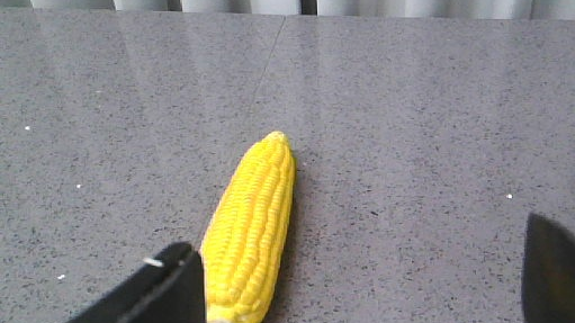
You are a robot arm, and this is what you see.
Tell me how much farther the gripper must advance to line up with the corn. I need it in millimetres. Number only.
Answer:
176
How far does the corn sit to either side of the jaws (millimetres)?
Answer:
left by 71
